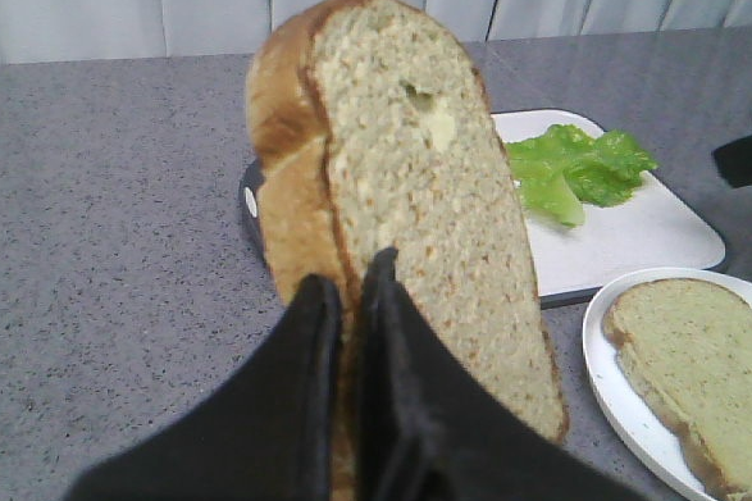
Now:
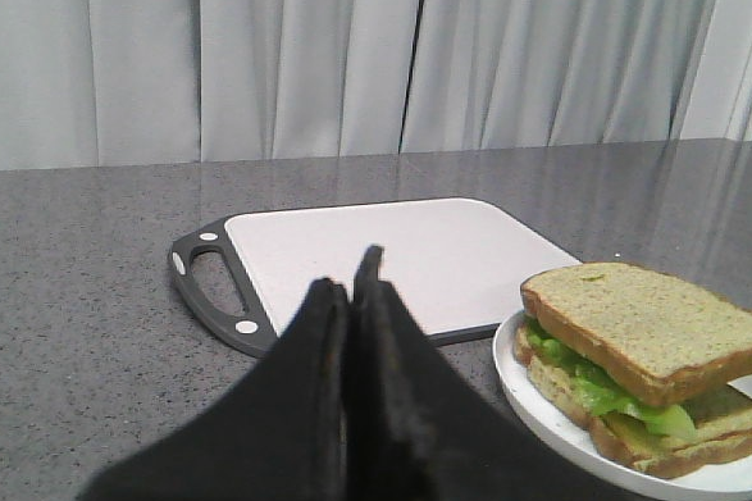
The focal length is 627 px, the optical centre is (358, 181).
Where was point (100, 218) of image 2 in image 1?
[170, 127]
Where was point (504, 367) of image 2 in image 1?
[591, 345]
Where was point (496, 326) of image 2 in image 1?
[585, 295]
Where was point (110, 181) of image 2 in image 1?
[179, 77]
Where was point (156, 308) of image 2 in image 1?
[230, 248]
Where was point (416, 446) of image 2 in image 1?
on the gripper
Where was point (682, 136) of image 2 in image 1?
out of view
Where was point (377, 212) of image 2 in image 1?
hidden
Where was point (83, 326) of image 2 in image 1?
[158, 268]
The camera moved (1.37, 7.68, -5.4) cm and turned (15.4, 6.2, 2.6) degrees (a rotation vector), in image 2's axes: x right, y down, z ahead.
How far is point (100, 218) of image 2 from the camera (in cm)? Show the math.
Same point in image 1: (170, 127)
Lens distortion: small
Without the rotation = (170, 127) rotated by (-15.4, -6.2, -2.6) degrees = (91, 309)
Shift in y = 309 - 218 = 91 px
Pixels from centre = 309 - 181 = 128 px
Depth = (focal length * move down - pixels from centre * move ahead) / shift = (627 * 7.68 - 128 * (-5.4)) / 91 = (4815.36 - (-691.2)) / 91 = 5506.56 / 91 = 60.5 cm
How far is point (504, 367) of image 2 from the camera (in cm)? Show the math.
Same point in image 1: (591, 345)
Lens distortion: small
Without the rotation = (591, 345) rotated by (-15.4, -6.2, -2.6) degrees = (549, 523)
Shift in y = 523 - 367 = 156 px
Pixels from centre = 523 - 181 = 342 px
Depth = (focal length * move down - pixels from centre * move ahead) / shift = (627 * 7.68 - 342 * (-5.4)) / 156 = (4815.36 - (-1846.8)) / 156 = 6662.16 / 156 = 42.7 cm
